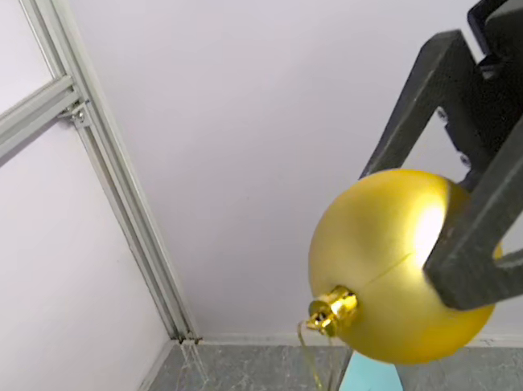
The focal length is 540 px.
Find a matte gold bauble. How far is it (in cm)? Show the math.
Position in the image: (376, 306)
Edges: (399, 363), (402, 169)
Apparent span = √((402 - 399)² + (363 - 169)²) = 194 px
Physical span ≈ 4.6 cm
Depth = focal length · physical span / apparent span = 540 · 4.6 / 194 = 12.8 cm
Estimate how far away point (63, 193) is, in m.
0.722
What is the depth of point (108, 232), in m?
0.795
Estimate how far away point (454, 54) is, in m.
0.165
